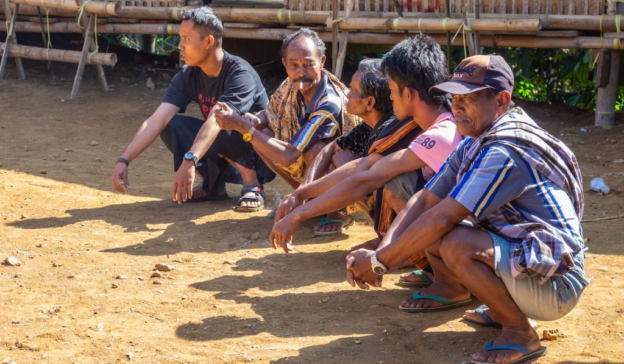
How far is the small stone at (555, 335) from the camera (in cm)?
272.3
